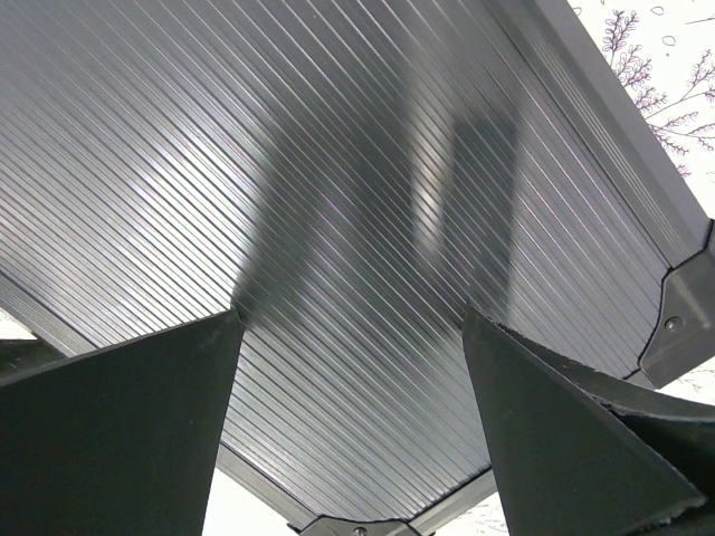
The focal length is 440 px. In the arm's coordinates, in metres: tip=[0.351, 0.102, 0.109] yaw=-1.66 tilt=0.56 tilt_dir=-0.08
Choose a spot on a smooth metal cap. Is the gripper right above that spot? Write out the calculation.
Smooth metal cap: at (682, 318)
Spot straight below the gripper: (349, 318)
Gap right in the picture ≈ 0.117 m
Gap up in the picture ≈ -0.001 m
Picture right, in the arm's axes = (cos(yaw), sin(yaw)) = (cos(-1.66), sin(-1.66)) = (-0.089, -0.996)
Picture up, in the arm's axes = (-sin(yaw), cos(yaw)) = (0.996, -0.089)
Move = gap right × picture right + gap up × picture up = 0.117 × (-0.089, -0.996) + (-0.001) × (0.996, -0.089) = (-0.011, -0.116) m
Target = tip + move = (0.351, 0.102) + (-0.011, -0.116) = (0.340, -0.014) m
Distance to move = √((-0.011)² + (-0.116)²) = 0.117 m
Lined up (within 0.02 m)? 0.117 ≥ 0.02, so no
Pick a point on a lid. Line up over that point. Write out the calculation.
Lid: at (336, 146)
Spot straight below the gripper: (349, 318)
Gap right in the picture ≈ -0.003 m
Gap up in the picture ≈ 0.058 m
Picture right, in the arm's axes = (cos(yaw), sin(yaw)) = (cos(-1.66), sin(-1.66)) = (-0.089, -0.996)
Picture up, in the arm's axes = (-sin(yaw), cos(yaw)) = (0.996, -0.089)
Move = gap right × picture right + gap up × picture up = -0.003 × (-0.089, -0.996) + 0.058 × (0.996, -0.089) = (0.058, -0.002) m
Target = tip + move = (0.351, 0.102) + (0.058, -0.002) = (0.409, 0.100) m
Distance to move = √(0.058² + (-0.002)²) = 0.058 m
Already lined up (within 0.02 m)? 0.058 ≥ 0.02, so no
